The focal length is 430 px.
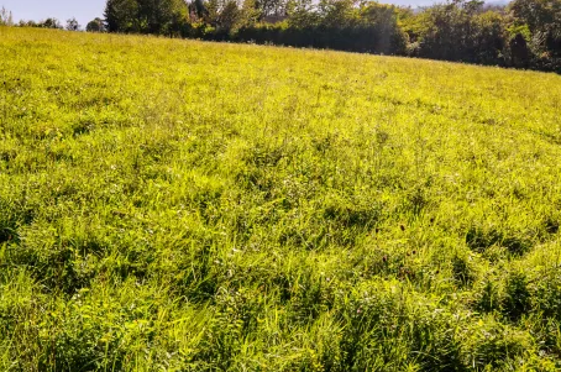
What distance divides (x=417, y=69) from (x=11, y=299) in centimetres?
2634

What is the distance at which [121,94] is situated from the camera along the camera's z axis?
36.4ft

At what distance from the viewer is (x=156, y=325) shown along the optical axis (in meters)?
3.36

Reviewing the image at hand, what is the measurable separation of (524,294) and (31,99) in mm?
10198

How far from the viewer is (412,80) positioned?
2124cm

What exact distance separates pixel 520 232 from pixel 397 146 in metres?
3.61

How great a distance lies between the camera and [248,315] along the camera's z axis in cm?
384

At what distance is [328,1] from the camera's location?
72.1 metres

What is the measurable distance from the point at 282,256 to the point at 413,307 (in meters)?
1.36

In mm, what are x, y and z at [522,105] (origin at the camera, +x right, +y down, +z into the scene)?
(8531, -2938, 17627)

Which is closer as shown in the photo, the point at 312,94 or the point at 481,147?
the point at 481,147

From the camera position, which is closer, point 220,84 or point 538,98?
point 220,84

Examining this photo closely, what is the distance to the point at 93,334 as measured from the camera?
2963 millimetres

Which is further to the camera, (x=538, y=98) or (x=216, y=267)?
(x=538, y=98)

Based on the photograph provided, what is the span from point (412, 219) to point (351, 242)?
3.96ft

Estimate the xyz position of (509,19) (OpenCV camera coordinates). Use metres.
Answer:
(33.33, -25.15, 72.37)

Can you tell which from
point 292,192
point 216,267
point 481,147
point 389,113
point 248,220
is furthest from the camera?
point 389,113

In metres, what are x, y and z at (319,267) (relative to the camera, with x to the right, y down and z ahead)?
(0.35, 0.85, 4.64)

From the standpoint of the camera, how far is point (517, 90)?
2226 centimetres

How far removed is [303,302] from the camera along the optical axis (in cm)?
419

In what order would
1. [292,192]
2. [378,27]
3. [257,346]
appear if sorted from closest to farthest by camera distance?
[257,346]
[292,192]
[378,27]

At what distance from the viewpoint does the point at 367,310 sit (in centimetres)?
403

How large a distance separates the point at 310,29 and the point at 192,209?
2529 inches
